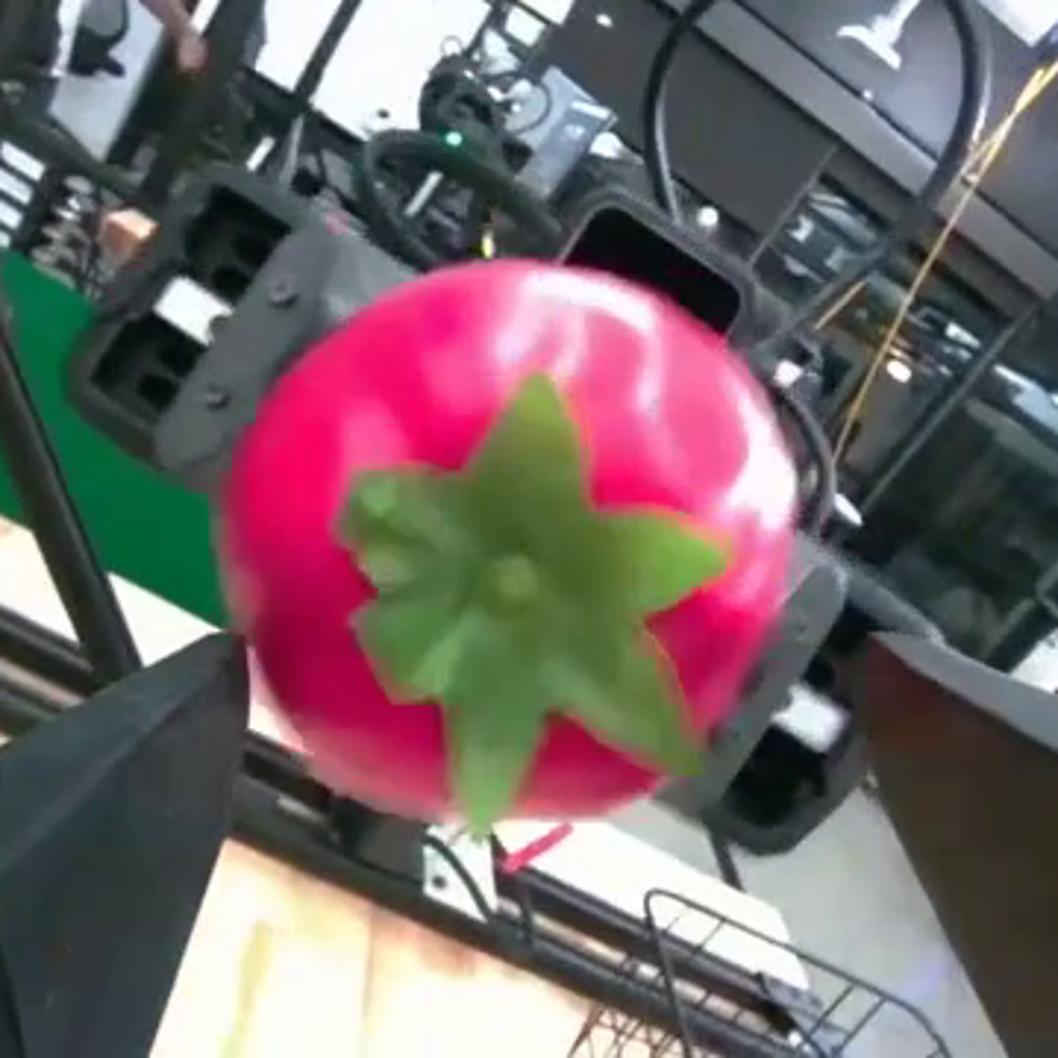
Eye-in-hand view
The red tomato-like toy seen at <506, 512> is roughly 0.063m across.
